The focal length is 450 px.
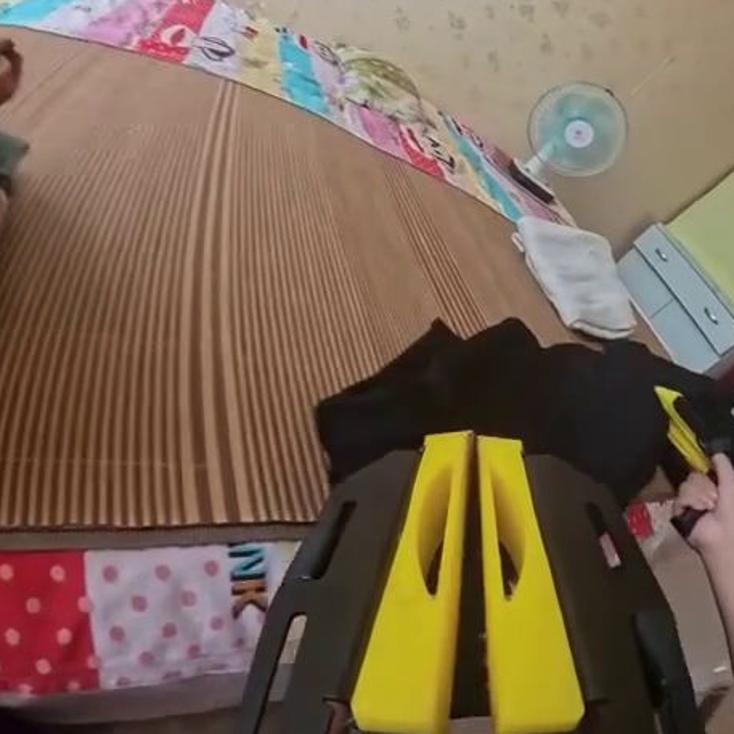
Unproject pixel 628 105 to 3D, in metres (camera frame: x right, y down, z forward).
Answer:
(1.214, -1.402, 1.870)

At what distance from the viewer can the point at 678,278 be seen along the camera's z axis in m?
2.25

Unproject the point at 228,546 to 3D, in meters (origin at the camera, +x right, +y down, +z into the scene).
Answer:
(-0.097, 0.115, 0.285)

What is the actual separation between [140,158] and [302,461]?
18.00 inches

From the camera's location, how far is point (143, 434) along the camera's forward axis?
304 millimetres

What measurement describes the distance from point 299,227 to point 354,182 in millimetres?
274

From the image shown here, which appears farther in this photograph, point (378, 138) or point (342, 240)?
point (378, 138)

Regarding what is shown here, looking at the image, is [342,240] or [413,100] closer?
[342,240]

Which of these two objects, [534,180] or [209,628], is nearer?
[209,628]

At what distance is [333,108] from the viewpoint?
43.20 inches

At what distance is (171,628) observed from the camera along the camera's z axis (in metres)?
0.24

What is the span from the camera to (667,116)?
6.293ft

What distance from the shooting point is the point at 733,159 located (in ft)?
6.91

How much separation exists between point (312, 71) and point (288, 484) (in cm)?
133.3

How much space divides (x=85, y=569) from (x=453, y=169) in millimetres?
1369

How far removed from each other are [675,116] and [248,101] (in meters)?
2.30

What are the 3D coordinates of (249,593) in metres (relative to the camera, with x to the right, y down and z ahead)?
(-0.085, 0.146, 0.280)

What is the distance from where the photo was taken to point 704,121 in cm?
192.6

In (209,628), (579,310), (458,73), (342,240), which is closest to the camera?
(209,628)

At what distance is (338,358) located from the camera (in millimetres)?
473

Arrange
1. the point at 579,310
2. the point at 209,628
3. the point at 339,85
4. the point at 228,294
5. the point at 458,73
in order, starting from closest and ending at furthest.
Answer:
the point at 209,628
the point at 228,294
the point at 579,310
the point at 339,85
the point at 458,73

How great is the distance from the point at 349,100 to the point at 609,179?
1.71m

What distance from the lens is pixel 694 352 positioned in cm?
209.3
